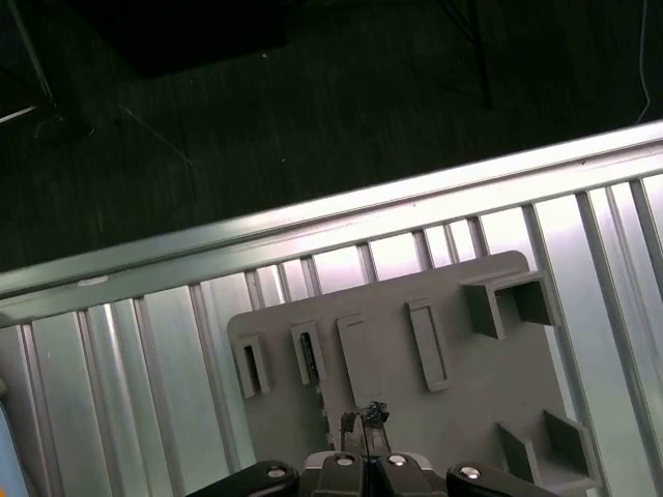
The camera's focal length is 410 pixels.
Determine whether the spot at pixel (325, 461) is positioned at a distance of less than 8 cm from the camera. Nope.
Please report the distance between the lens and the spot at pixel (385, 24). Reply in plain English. Estimated at 113.8 cm.
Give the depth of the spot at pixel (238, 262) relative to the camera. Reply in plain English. Roughly 28.2 cm.
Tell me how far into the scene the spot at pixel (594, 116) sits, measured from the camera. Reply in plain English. Close to 111.0 cm.
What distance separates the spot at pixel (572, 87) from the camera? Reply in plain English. Approximately 111.9 cm.
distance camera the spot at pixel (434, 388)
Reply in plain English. Estimated at 25.9 cm.
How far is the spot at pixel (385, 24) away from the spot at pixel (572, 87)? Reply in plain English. roughly 54.5 cm
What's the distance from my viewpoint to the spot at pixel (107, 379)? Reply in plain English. About 27.5 cm.
